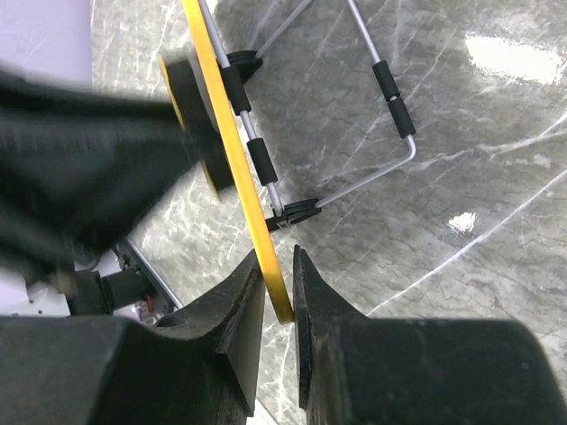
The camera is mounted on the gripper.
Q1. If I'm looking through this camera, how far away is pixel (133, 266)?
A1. 0.646 m

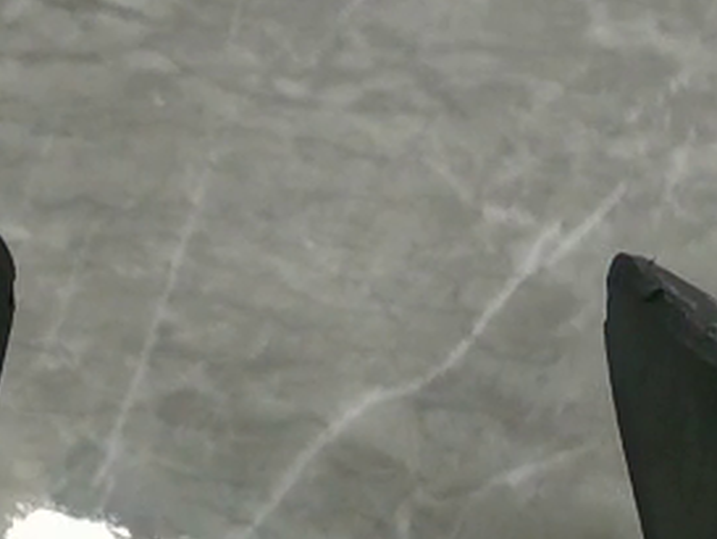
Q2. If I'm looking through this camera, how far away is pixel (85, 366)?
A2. 0.244 m

